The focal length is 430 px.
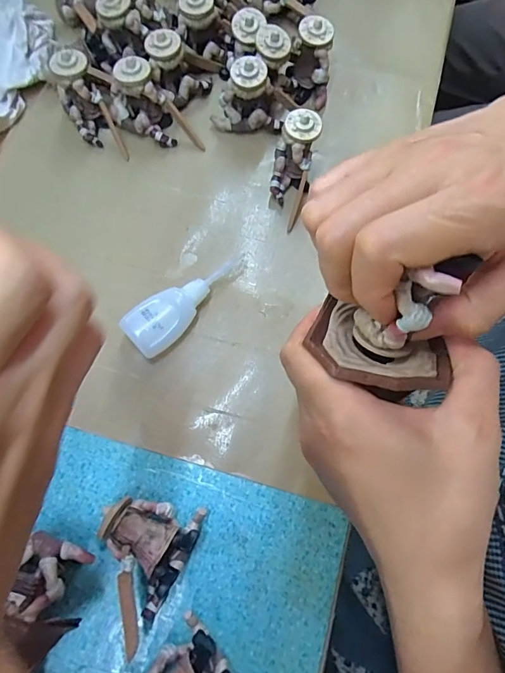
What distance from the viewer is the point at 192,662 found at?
0.767 ft

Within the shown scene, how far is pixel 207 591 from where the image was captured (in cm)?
26.4

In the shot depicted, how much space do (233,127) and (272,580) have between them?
0.343m

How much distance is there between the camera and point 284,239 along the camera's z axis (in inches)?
13.34

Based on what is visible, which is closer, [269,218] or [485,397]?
[485,397]

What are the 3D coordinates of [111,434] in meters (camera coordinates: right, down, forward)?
(-0.096, 0.066, 0.290)

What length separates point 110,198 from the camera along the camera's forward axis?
1.144 ft

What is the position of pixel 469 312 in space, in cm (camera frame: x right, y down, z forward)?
(8.9, -1.0, 17.5)

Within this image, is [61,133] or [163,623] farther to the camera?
[61,133]

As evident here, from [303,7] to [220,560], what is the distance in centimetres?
45.3

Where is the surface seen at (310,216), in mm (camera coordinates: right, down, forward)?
(23, -48, 170)

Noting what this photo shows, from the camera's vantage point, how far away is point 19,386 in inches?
4.67

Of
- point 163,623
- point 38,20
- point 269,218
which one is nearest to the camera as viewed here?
point 163,623

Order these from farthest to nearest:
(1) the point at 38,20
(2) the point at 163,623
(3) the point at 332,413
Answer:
(1) the point at 38,20 → (2) the point at 163,623 → (3) the point at 332,413

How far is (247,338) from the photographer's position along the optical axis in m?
0.312

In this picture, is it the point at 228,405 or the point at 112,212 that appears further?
the point at 112,212

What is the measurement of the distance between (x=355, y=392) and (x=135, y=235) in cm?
23.5

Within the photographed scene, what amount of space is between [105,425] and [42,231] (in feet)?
0.538

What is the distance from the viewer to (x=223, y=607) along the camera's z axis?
0.858 ft

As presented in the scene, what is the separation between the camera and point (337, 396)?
17.6 centimetres

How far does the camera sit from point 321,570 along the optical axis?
0.270 meters

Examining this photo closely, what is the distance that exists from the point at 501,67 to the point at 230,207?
23.91 inches

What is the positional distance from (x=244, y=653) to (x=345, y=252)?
24.4 centimetres
